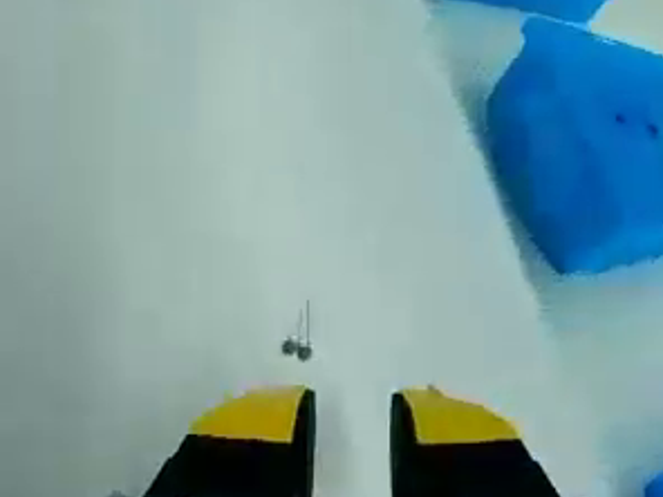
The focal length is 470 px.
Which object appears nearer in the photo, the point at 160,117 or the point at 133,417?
the point at 133,417

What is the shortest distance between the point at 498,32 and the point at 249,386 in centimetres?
26.5

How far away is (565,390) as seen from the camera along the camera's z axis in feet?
0.61

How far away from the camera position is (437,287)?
188 mm

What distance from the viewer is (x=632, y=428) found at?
185 mm

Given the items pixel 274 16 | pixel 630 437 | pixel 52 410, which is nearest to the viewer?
pixel 52 410

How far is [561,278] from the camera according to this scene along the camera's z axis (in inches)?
8.18

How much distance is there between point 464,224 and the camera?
0.671 feet

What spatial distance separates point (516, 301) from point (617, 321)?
0.215 feet

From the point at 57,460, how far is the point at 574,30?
298 millimetres

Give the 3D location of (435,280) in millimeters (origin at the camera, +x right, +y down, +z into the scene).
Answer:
(42, 14, 189)

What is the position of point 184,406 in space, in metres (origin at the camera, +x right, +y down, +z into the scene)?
(-0.048, 0.053, 0.145)

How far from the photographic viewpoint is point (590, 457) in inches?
6.84

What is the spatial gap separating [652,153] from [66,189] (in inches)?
13.48

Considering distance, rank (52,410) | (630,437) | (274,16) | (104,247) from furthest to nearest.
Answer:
(274,16) → (630,437) → (104,247) → (52,410)

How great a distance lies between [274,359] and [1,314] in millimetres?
98

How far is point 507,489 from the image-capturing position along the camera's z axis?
7.2 centimetres

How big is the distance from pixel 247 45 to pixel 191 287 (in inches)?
4.84

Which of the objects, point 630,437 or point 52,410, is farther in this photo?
point 630,437

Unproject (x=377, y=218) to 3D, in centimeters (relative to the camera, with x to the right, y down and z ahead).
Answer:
(1.9, -1.2, 19.4)

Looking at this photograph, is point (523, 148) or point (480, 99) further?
point (480, 99)

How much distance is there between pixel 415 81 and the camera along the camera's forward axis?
233 mm

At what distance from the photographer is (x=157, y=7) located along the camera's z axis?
0.21 metres
